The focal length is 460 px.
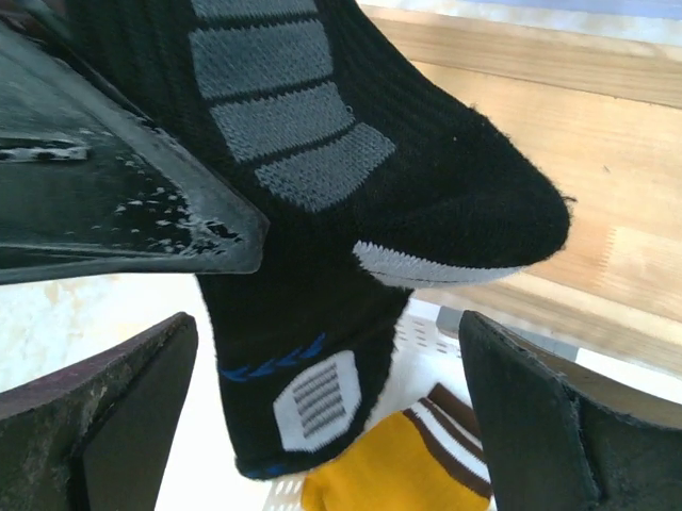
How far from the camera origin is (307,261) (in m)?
0.099

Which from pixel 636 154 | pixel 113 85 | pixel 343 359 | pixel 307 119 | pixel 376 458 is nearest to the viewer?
pixel 113 85

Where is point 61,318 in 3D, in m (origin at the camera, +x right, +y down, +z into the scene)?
(-0.273, 0.062, 0.445)

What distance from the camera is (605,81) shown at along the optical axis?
39.4 cm

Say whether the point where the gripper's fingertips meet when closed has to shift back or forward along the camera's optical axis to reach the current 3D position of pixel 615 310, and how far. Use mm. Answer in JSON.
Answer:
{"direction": "forward", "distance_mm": 139}

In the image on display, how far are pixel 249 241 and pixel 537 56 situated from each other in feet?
1.335

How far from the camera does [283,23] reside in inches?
3.62

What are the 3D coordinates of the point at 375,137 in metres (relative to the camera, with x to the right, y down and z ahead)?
(0.008, -0.026, 0.103)

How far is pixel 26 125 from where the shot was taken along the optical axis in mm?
75

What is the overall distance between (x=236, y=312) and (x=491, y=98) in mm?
403

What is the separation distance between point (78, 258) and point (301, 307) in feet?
0.153

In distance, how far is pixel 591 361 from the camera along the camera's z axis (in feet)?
0.818

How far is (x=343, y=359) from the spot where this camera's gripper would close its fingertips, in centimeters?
2.6

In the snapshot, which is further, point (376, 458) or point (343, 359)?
point (376, 458)

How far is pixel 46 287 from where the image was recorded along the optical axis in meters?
0.464

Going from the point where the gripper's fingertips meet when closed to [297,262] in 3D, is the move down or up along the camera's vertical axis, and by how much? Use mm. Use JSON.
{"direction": "up", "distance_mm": 20}

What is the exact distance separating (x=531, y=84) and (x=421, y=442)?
1.099 ft

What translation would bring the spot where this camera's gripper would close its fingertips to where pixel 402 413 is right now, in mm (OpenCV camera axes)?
(44, 82, 152)

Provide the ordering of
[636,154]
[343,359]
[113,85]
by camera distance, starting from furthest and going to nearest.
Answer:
1. [636,154]
2. [343,359]
3. [113,85]

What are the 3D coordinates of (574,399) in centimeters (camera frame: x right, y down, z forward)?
(4.1, 2.5, 8.1)

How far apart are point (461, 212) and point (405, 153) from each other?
0.018m

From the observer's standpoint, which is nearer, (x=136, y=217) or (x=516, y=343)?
(x=136, y=217)

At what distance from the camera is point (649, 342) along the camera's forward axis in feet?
0.946

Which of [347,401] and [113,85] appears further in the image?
[347,401]

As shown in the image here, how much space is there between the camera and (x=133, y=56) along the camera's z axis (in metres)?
0.077

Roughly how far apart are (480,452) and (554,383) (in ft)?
0.774

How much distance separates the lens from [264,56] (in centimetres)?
9.0
